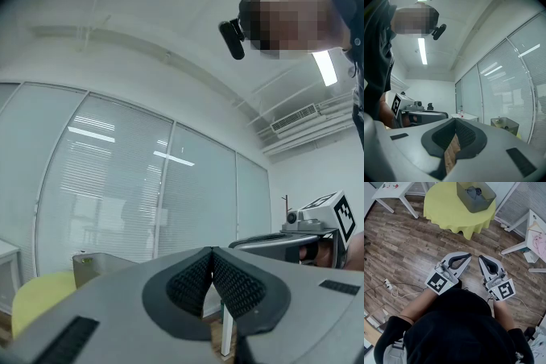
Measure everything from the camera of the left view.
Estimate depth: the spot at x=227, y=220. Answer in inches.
57.9
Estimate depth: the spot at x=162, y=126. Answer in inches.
55.8
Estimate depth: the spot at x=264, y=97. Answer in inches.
69.3
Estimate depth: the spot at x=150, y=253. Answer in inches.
41.1
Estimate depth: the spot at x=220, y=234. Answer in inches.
54.3
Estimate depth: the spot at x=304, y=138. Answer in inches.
61.1
